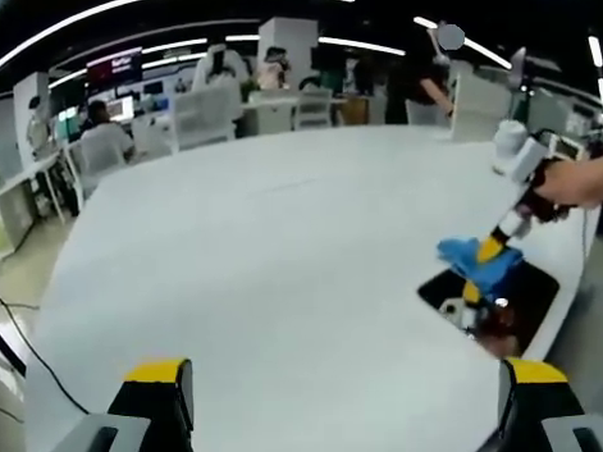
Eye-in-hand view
What is the depth value of the white tabletop at (273, 250)? Use a full sentence.

The photo places the white tabletop at (273, 250) at a depth of 16.4 inches.

what is distance of pixel (263, 146) to the camera
Use a full sentence.

The distance between the camera and pixel (263, 146) comes out to 40.9 inches.

I'd like to know the distance between the white tabletop at (273, 250) and pixel (286, 163). Use a full sentence.

The vector from the white tabletop at (273, 250) to pixel (286, 163) has a length of 18.1 inches.

Which lies at the greater depth: pixel (484, 137) or pixel (286, 163)? Use a full sentence.

Comparing how far pixel (484, 137) and pixel (286, 163) are from the camera, the farther is pixel (484, 137).

